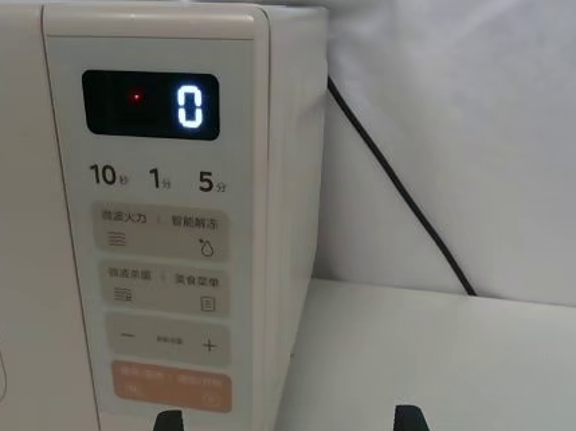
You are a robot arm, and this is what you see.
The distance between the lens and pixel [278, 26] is 203 millimeters.
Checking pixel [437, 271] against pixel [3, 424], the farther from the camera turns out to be pixel [437, 271].
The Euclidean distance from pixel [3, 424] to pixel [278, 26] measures 250 millimeters.
